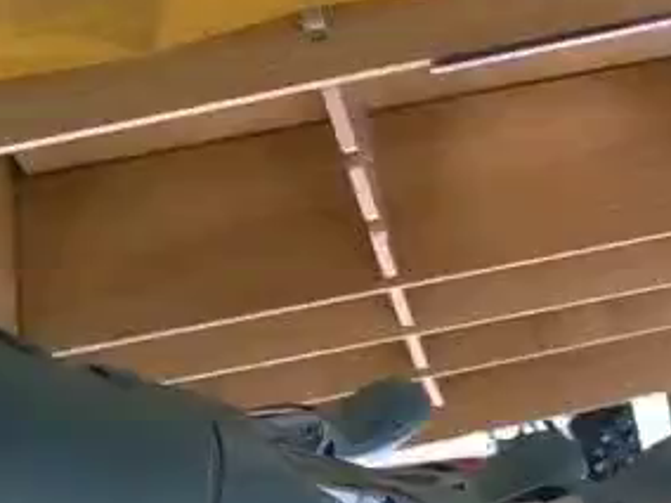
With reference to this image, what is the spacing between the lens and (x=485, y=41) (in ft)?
0.737

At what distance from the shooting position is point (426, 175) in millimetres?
298

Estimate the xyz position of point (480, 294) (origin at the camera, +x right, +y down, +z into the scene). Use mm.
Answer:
(45, 13, 310)

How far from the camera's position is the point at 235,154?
326mm

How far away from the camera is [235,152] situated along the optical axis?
326 mm

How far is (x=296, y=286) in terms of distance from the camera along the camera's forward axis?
301 millimetres

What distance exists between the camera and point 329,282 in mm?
299

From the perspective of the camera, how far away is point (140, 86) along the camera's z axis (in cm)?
24.2

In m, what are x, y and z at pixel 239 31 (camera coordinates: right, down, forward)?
(-0.021, -0.050, 0.239)

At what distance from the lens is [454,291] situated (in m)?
0.311

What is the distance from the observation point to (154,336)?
309 millimetres

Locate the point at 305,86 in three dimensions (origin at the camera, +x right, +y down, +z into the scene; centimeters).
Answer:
(-0.6, -3.7, 23.2)
